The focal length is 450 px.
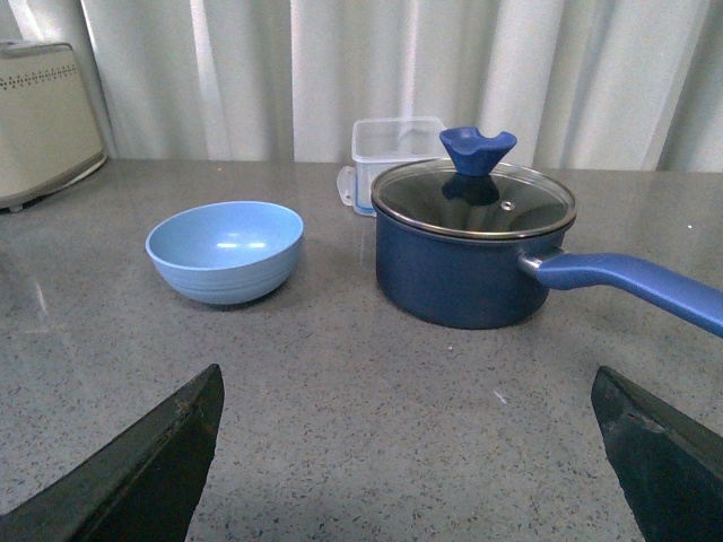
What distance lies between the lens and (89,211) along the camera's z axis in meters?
0.58

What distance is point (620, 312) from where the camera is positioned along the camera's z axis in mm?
389

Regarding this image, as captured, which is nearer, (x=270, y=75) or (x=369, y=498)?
(x=369, y=498)

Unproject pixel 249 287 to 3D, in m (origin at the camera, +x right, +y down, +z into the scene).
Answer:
(-0.091, 0.009, 0.364)

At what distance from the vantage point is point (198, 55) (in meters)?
0.67

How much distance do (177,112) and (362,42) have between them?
0.32 metres

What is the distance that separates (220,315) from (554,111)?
61.6 cm

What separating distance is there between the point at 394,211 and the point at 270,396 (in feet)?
0.54

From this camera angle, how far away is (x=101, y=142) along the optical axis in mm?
726

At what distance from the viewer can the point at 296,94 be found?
698mm

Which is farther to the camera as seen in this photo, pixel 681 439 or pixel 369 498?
pixel 369 498

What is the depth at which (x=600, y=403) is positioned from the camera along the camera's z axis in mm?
97

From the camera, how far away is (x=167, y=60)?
2.281ft

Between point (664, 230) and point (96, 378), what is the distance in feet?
2.00

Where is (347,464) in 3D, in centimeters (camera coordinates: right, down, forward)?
(-0.8, 10.9, 26.0)

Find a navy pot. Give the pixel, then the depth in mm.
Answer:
(475, 254), 323 mm

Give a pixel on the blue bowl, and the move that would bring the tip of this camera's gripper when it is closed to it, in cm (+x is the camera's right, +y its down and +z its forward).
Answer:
[223,250], offset (-14.7, -4.9, 34.9)

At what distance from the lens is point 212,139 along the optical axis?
0.75m
